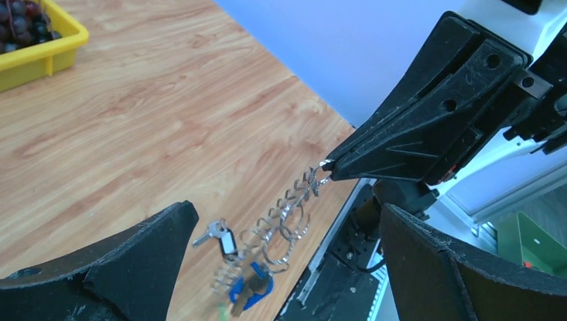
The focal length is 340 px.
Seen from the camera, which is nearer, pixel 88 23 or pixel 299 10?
pixel 88 23

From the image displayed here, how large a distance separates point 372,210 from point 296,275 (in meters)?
0.169

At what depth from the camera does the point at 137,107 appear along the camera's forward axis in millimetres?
513

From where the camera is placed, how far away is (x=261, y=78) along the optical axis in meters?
0.715

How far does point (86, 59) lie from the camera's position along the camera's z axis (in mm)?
517

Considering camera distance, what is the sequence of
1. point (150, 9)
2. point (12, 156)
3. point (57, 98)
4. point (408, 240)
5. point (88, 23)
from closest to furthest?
1. point (408, 240)
2. point (12, 156)
3. point (57, 98)
4. point (88, 23)
5. point (150, 9)

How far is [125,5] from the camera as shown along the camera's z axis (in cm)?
63.7

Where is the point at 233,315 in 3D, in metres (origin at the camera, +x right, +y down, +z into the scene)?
(-0.059, 0.186, 0.394)

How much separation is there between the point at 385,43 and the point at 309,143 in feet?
0.929

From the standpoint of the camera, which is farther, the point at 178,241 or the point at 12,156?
the point at 12,156

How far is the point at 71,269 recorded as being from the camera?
75 millimetres

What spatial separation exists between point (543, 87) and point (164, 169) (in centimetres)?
42.8

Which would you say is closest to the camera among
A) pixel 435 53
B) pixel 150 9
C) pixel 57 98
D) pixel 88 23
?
pixel 435 53

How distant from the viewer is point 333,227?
0.566 metres

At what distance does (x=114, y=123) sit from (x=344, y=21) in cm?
52.8

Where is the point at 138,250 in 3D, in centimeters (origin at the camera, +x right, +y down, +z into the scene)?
(-4.3, 2.7, 9.9)

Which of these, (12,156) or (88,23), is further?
(88,23)

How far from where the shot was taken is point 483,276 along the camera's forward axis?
7.4cm

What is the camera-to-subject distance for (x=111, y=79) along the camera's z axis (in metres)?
0.518

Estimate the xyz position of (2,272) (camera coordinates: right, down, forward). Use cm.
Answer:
(-27.1, 10.8, 31.8)

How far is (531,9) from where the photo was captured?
18.5 centimetres

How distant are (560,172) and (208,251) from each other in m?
0.705

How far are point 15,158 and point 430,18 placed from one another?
0.716m
